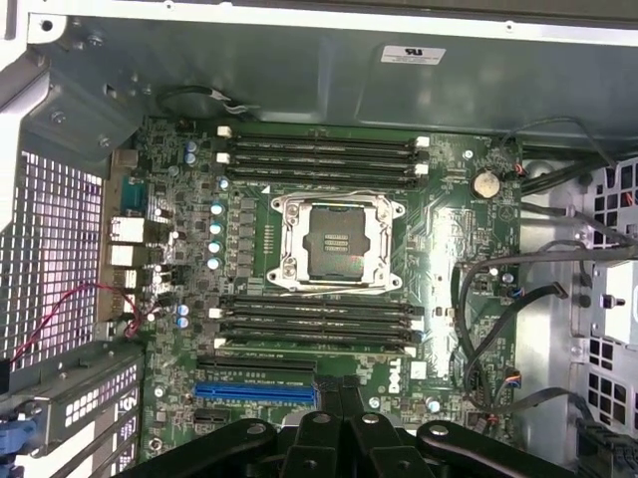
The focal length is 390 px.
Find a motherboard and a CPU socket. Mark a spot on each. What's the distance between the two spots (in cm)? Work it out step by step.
Motherboard: at (291, 253), depth ~ 29.9 cm
CPU socket: at (335, 234), depth ~ 30.1 cm
Difference across the image ~ 3.6 cm
Depth difference = 30.1 - 29.9 = 0.2 cm
Total distance = sqrt(difference across the image**2 + depth difference**2) = sqrt(3.6**2 + 0.2**2) = 3.6 cm
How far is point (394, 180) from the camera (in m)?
0.303
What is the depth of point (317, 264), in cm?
30.0
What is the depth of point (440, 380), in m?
0.301
